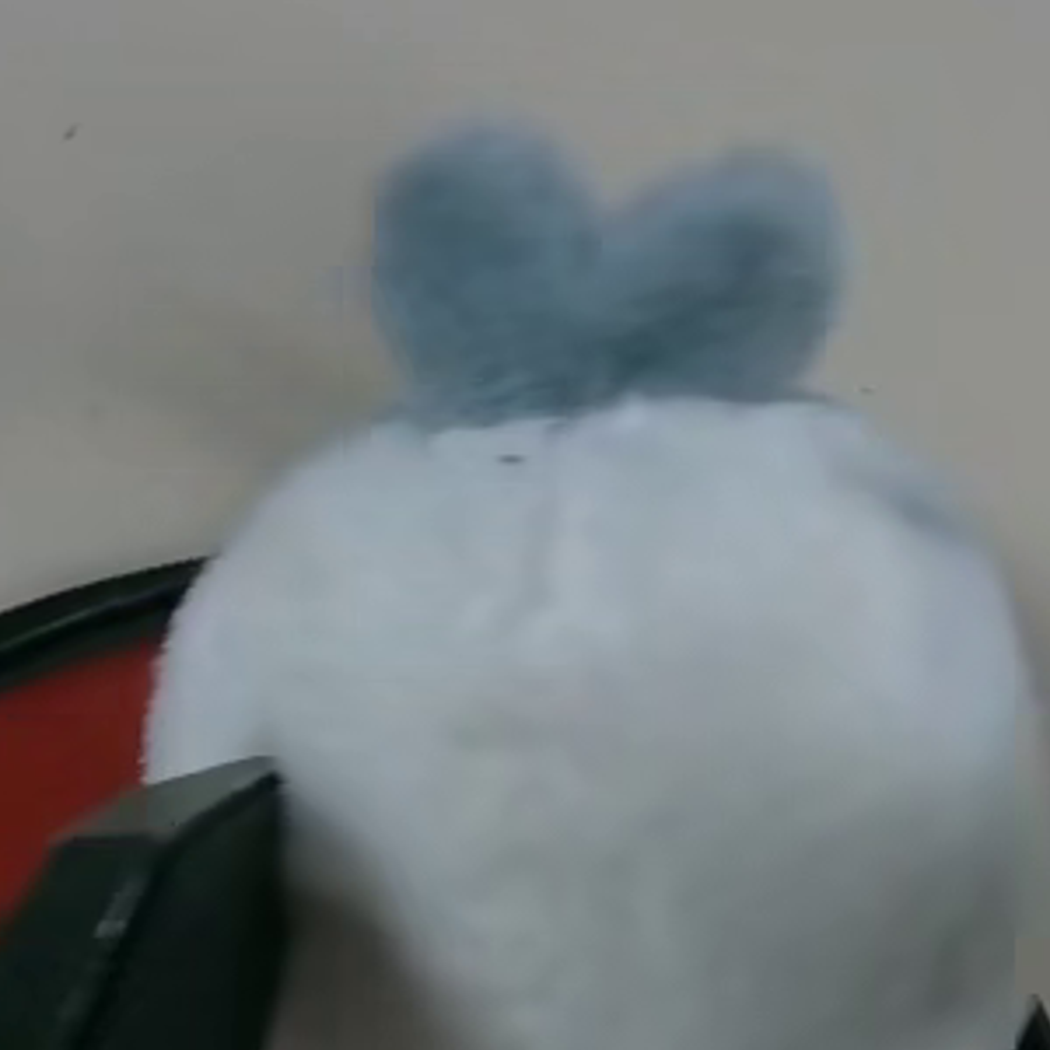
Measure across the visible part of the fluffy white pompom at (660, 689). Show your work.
Actual size ≈ 5.2 cm
Opposite edges: (288, 809), (1001, 581)
Apparent size = sqrt((1001 - 288)^2 + (809 - 581)^2) = 749 px
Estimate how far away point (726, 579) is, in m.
0.087
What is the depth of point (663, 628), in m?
0.086
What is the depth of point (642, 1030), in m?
0.088
